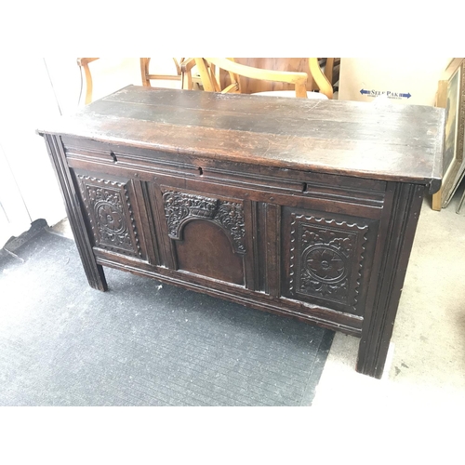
Of the pair the white box located at x=391, y=79 and the wooden lid, the one farther out is the white box.
The carved rosette located at x=326, y=259 lies at roughly 183 centimetres from the camera.
Between the surface at x=176, y=169 and the surface at x=14, y=118, the one that comes first in depth is the surface at x=176, y=169.
Measured in 3D, the distance from the white box located at x=391, y=79 to the wooden lid located at x=272, y=130 is 129 centimetres.
The scene depth at the surface at x=168, y=226 is 201 centimetres.
Between the carved rosette located at x=326, y=259 and the surface at x=51, y=312, the distance is 103 centimetres.
Relative to the camera, the surface at x=51, y=312 sits at a depth of 227 centimetres.
